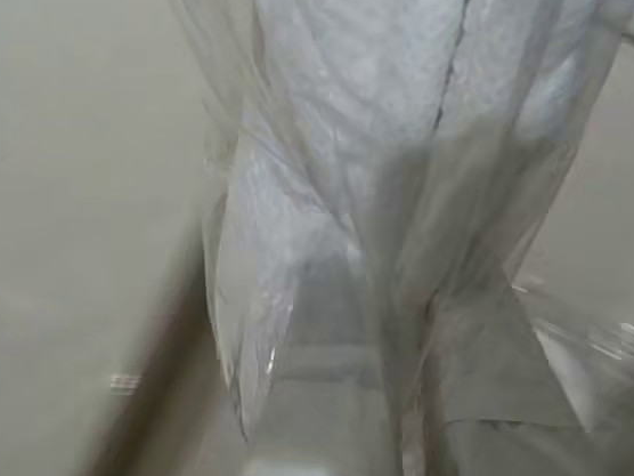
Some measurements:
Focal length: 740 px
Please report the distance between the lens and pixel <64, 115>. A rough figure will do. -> 32 centimeters
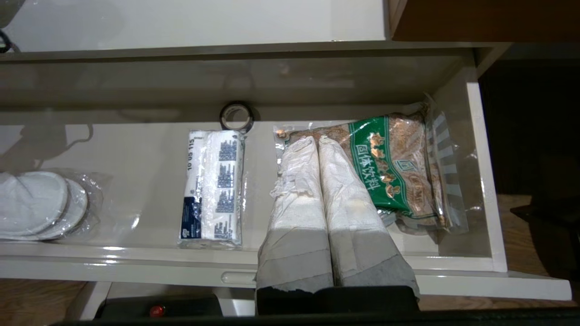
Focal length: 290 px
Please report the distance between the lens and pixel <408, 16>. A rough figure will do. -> 29 centimeters
